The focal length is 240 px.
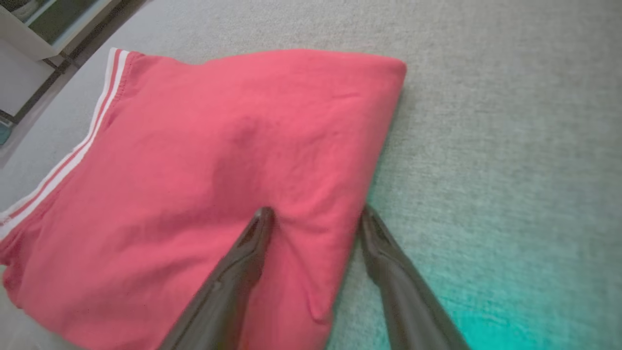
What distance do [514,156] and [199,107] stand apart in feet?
0.461

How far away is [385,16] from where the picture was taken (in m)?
0.131

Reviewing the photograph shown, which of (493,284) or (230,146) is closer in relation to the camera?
(493,284)

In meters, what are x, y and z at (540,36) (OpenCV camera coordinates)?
(0.096, -0.066, 0.094)

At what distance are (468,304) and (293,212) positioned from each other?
0.215 feet

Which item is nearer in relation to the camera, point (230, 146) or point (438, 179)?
point (438, 179)

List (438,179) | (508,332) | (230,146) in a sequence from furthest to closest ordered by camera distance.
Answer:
(230,146), (438,179), (508,332)

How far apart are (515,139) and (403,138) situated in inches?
1.50

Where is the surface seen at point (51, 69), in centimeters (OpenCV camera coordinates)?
(-171.7, -82.4, 147.3)

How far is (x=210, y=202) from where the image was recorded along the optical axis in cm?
10.7

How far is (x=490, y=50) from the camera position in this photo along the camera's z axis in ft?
0.327

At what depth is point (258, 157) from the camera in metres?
0.108

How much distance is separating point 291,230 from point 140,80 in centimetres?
16.9

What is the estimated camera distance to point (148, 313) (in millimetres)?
101

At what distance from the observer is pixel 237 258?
80mm

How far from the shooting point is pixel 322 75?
0.111 m

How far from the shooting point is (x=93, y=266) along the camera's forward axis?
0.113 meters

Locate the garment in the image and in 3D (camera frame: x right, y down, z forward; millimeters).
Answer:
(194,170), at (-54, -11, 110)
